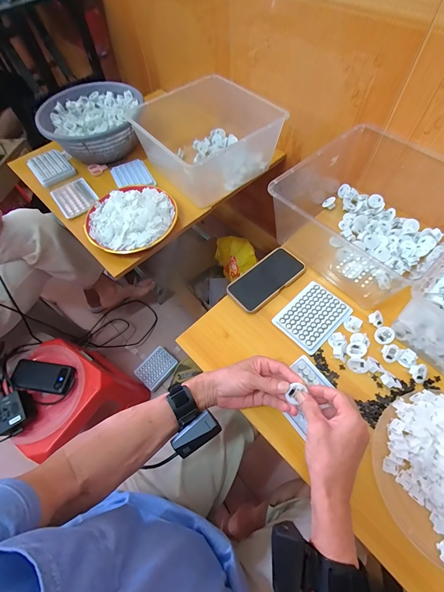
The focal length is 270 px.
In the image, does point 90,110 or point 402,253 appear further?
point 90,110

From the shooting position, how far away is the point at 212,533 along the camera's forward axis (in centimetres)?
41.1

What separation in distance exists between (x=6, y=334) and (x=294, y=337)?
705mm

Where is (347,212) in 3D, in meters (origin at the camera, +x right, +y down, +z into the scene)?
(0.284, -0.190, 0.623)

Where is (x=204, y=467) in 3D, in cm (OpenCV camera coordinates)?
(-3.0, 28.8, 46.3)

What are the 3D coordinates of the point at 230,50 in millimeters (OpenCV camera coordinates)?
(21, -581, 649)

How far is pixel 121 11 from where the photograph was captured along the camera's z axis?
2.371 ft

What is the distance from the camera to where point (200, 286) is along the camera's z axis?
3.420 ft

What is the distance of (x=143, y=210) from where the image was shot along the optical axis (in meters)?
0.612

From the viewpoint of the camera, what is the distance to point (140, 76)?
0.878 meters

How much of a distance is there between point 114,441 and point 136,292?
613mm

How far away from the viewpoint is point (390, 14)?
16.83 inches

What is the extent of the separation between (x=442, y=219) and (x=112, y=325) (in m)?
1.003

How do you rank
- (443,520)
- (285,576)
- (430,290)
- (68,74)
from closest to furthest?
(285,576) < (443,520) < (430,290) < (68,74)

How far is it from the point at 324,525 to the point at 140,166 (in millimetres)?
797

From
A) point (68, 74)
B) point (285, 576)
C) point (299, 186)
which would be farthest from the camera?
point (68, 74)

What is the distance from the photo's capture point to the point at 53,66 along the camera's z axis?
1016 millimetres

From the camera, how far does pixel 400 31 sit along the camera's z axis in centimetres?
43.1

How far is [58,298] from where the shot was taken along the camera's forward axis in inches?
40.46

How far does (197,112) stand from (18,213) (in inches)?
20.18

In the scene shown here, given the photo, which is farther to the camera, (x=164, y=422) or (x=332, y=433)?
(x=164, y=422)

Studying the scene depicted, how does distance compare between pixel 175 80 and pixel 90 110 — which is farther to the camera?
pixel 175 80

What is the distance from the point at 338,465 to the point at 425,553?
193 millimetres
